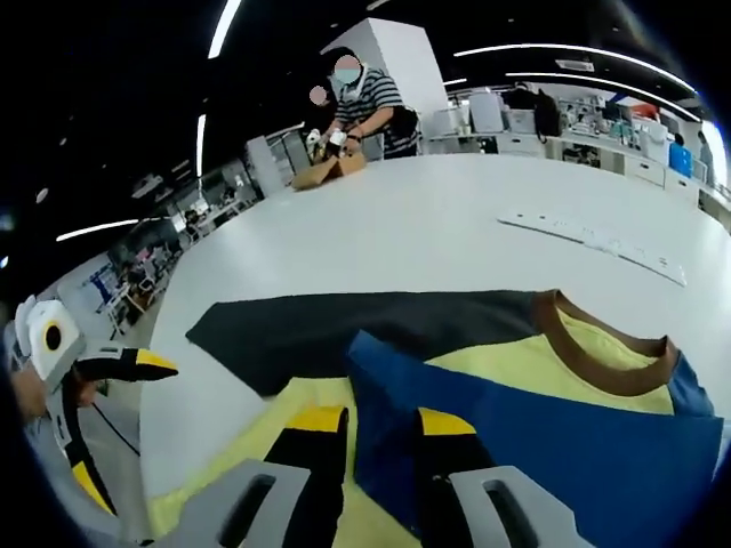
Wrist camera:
Looking through the camera, point <281, 154> is about 472.1cm away.
The camera depth at point <254, 240> is 60.8cm.
The segment joining point <316, 230> and point <281, 154> has a length of 572.1cm.
